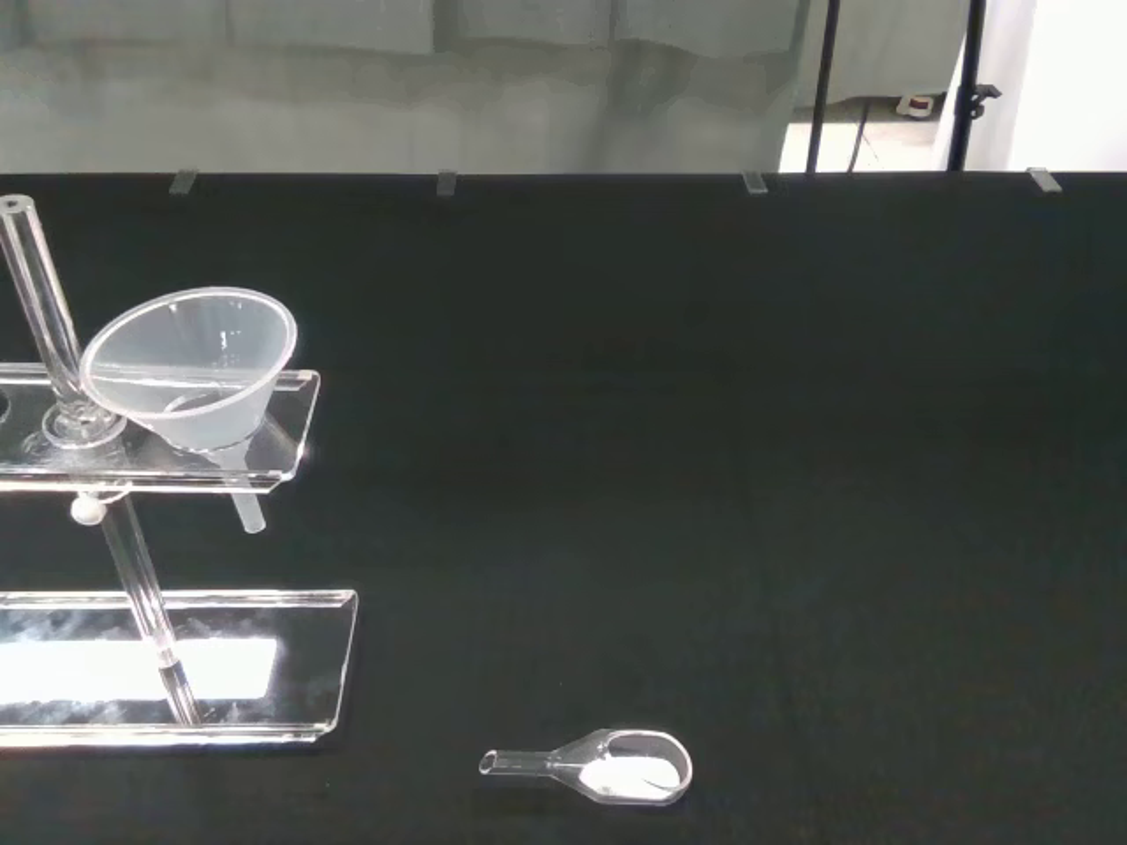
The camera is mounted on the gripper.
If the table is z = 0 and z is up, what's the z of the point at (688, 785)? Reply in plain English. It's 0.0 cm up.
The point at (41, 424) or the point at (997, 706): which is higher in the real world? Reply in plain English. It's the point at (41, 424).
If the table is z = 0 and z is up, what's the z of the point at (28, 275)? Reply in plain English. Its height is 25.6 cm.
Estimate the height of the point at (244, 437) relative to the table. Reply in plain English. Its height is 18.2 cm.
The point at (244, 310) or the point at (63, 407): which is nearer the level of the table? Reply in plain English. The point at (63, 407) is lower.
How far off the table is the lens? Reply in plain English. The camera is at 49.2 cm.
